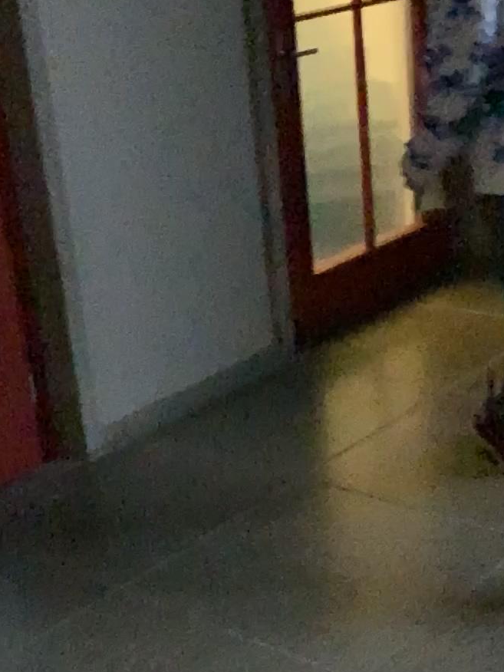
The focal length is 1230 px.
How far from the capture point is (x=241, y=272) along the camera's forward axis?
13.3 ft

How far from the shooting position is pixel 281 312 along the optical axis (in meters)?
4.21

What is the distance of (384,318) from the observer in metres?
4.55

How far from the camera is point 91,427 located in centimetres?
358

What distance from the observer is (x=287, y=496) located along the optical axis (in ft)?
10.5

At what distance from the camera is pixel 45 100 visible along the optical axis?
3312mm

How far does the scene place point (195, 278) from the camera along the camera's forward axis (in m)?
3.88

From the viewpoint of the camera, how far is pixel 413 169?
2679mm

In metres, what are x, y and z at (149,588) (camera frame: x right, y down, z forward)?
(-0.24, 0.58, 2.81)

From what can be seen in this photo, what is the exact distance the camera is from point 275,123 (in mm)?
4083
